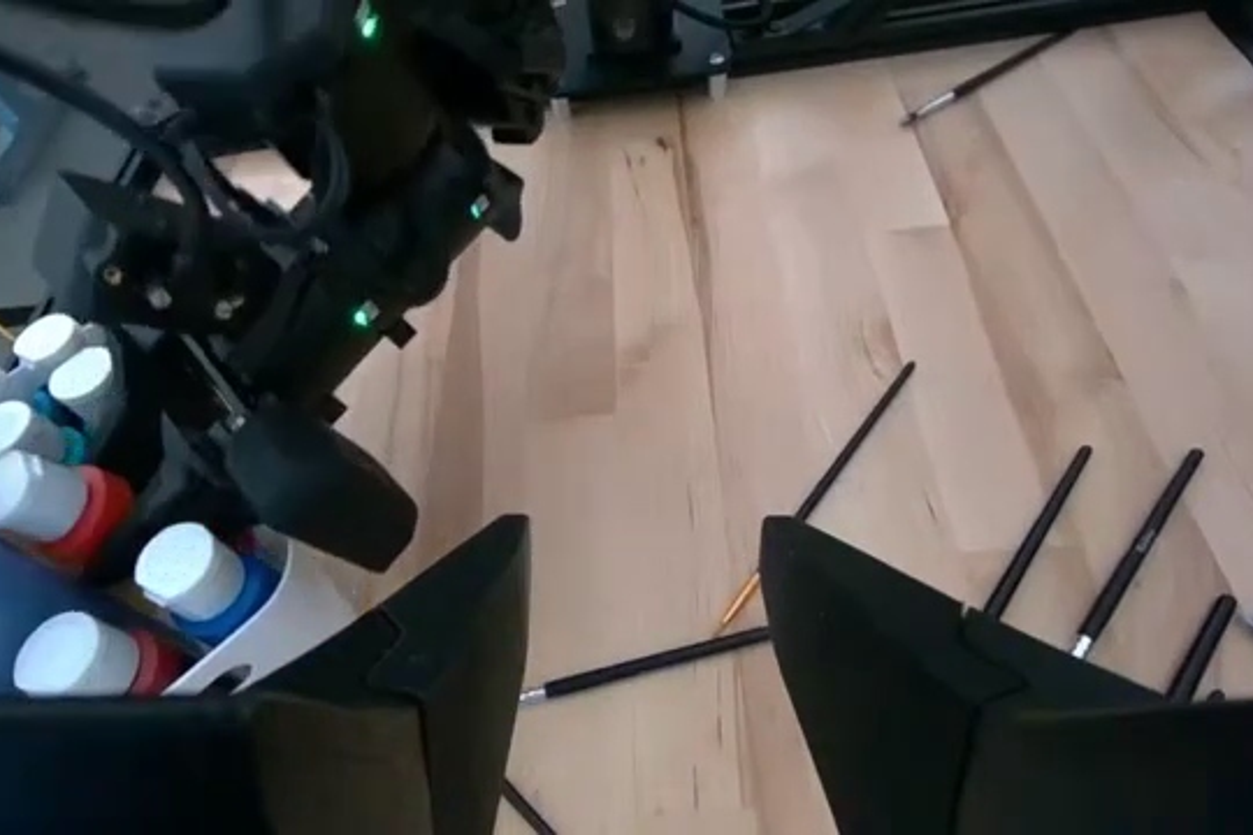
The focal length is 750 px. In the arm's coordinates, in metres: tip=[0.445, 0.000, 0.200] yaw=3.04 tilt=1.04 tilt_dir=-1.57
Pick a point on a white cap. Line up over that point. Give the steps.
White cap: pixel (77, 659)
Going straight down, the gripper lands at: (708, 834)
Offset right in the picture ≈ -0.182 m
Offset up in the picture ≈ 0.033 m
Picture right, in the arm's axes = (cos(yaw), sin(yaw)) = (cos(3.04), sin(3.04)) = (-0.995, 0.101)
Picture up, in the arm's axes = (-sin(yaw), cos(yaw)) = (-0.101, -0.995)
Move = offset right · picture right + offset up · picture up = -0.182 · (-0.995, 0.101) + 0.033 · (-0.101, -0.995) = (0.178, -0.051) m
New position = tip + move = (0.445, 0.000) + (0.178, -0.051) = (0.623, -0.051) m
Distance to move = √(0.178² + (-0.051)²) = 0.185 m
Lined up before moving (within 0.02 m)? 0.185 ≥ 0.02, so no
